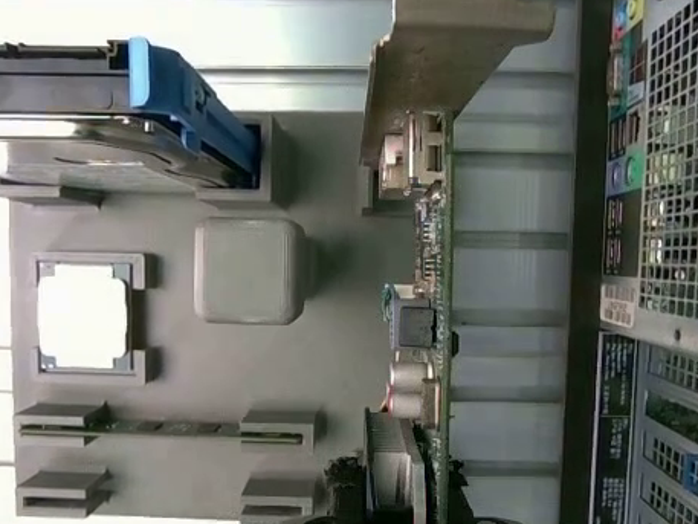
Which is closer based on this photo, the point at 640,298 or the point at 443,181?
the point at 443,181

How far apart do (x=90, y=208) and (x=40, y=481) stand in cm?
13.9

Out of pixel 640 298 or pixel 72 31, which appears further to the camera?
pixel 72 31

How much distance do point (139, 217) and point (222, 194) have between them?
0.063 metres

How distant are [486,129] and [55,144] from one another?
20.3cm

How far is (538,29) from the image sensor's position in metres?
0.089

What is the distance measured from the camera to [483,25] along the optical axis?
3.49 inches

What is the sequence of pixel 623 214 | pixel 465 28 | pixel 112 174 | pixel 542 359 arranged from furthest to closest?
pixel 542 359
pixel 623 214
pixel 112 174
pixel 465 28

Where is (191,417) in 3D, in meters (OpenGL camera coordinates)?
(-0.081, -0.080, -0.306)

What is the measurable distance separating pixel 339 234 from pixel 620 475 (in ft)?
0.602

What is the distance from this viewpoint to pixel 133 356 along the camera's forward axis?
29.5cm

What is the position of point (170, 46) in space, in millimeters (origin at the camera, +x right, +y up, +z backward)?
(-90, 108, -312)

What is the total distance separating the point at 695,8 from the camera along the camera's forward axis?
0.213m

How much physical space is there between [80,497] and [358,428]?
0.139m

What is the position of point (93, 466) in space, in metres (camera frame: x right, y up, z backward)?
(-0.133, -0.107, -0.307)

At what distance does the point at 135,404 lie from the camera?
1.007 feet

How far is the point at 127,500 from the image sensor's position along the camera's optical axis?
0.307m

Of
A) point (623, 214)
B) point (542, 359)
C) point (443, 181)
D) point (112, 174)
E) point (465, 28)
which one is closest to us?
point (465, 28)

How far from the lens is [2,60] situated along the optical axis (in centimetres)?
15.7

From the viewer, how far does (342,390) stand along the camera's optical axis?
0.996ft

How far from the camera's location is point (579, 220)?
0.937ft

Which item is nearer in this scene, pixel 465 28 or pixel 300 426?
pixel 465 28

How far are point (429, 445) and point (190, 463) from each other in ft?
0.688
